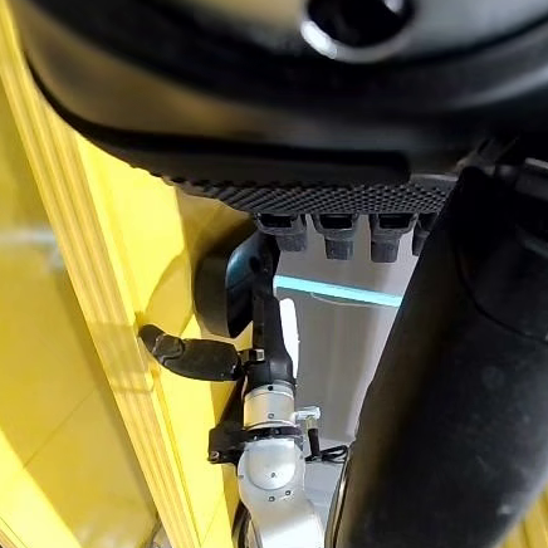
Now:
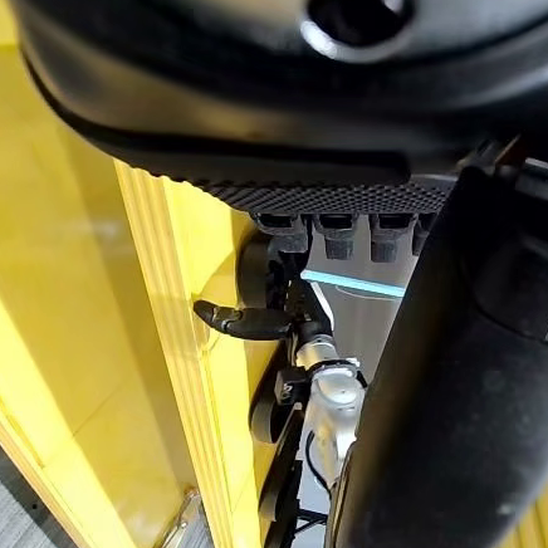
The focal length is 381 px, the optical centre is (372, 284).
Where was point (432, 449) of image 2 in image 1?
on the gripper
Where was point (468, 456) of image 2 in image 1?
on the gripper
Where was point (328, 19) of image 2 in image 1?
on the gripper
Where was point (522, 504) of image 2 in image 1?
on the gripper
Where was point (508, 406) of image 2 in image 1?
on the gripper
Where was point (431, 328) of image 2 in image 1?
on the gripper
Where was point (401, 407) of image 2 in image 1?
on the gripper
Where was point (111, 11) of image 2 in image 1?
on the gripper
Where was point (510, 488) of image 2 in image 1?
on the gripper
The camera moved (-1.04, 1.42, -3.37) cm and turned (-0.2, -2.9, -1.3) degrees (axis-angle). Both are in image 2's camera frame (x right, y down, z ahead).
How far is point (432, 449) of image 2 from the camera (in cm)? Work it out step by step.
In image 1: it moves with the camera, so can't triangulate
Estimated depth ≈ 7.0 cm
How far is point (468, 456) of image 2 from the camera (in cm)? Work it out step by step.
In image 1: it moves with the camera, so can't triangulate
Estimated depth ≈ 6.8 cm
